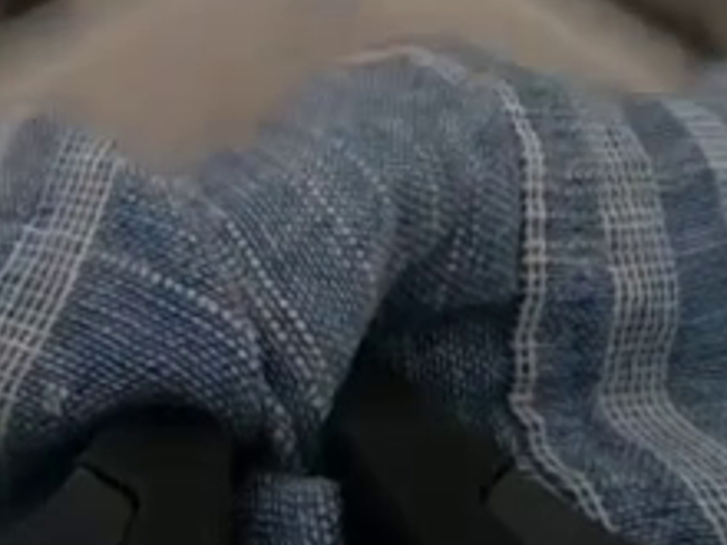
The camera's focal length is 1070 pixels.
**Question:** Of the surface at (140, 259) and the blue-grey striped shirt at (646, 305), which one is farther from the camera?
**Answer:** The blue-grey striped shirt at (646, 305)

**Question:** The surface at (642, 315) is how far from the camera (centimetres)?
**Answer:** 11.9 cm

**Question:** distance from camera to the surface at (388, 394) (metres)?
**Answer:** 0.093 m

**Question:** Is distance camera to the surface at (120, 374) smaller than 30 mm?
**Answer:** No

